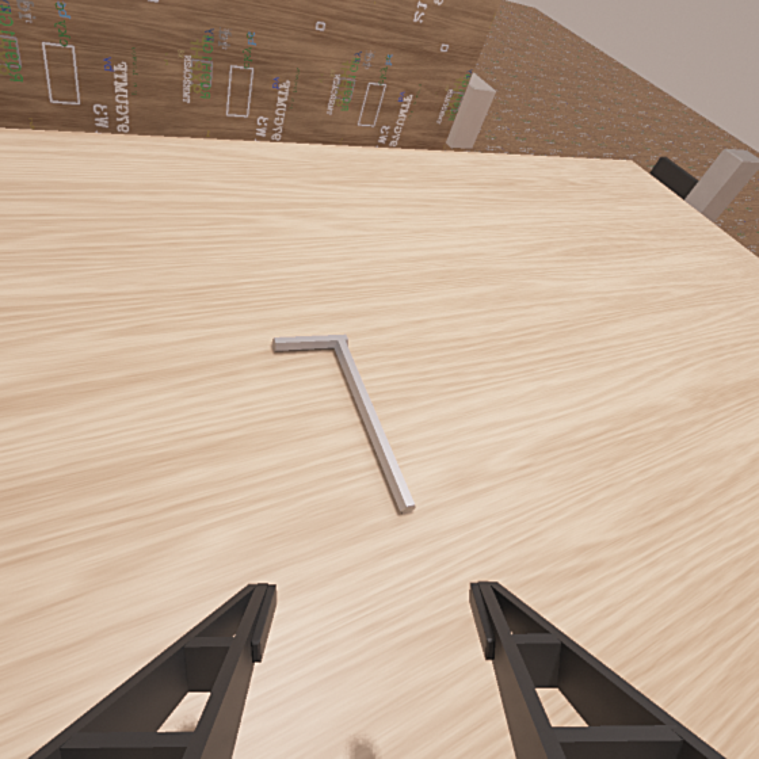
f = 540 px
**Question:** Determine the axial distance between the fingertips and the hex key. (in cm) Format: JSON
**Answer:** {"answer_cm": 11.9}

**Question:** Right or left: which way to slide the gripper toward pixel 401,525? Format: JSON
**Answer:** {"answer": "right"}

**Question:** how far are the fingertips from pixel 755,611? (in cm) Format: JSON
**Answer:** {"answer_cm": 19.2}

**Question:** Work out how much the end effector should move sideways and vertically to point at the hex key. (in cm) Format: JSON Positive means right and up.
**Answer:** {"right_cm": -0.4, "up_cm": 0.2}

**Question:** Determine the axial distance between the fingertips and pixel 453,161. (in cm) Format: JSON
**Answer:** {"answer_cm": 35.5}

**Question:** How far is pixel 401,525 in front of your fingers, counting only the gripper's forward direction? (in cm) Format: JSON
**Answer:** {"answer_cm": 8.4}

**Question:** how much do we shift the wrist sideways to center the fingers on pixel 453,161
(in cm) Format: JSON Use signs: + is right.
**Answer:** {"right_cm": 6.3}

